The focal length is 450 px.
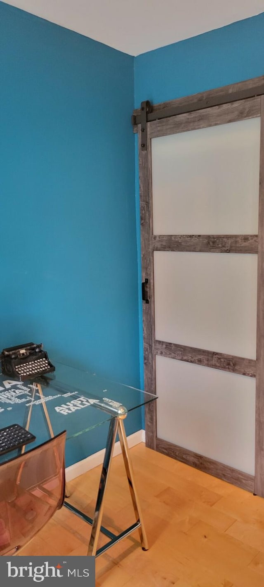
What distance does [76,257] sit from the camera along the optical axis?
259 cm

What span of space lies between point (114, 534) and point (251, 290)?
1378 millimetres

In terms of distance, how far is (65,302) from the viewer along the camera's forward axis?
8.41 feet

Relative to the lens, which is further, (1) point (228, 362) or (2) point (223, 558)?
(1) point (228, 362)

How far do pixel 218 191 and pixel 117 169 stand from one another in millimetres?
678

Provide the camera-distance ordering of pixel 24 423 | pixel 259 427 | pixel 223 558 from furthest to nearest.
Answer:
1. pixel 259 427
2. pixel 223 558
3. pixel 24 423

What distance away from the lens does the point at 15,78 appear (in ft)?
7.21

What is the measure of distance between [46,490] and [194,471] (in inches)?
56.4

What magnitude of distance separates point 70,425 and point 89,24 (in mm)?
2024

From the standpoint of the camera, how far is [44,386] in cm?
205

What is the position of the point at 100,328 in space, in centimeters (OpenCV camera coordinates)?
(-19, 22, 279)

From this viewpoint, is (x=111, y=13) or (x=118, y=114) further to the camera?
(x=118, y=114)

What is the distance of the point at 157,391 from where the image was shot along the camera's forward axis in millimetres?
2988

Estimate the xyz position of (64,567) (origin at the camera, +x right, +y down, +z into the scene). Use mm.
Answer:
(-280, 1135, 1872)

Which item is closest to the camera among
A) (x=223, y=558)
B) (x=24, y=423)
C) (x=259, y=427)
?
(x=24, y=423)

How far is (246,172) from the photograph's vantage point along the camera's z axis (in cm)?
235

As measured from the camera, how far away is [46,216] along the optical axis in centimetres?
241

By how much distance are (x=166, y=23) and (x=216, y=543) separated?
261cm

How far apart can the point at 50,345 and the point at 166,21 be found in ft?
5.97

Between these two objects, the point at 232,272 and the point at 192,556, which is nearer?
the point at 192,556

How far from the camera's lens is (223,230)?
8.16 ft

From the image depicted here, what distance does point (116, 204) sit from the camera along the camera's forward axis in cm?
280

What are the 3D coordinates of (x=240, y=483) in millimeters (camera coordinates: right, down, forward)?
(622, 1088, 2582)
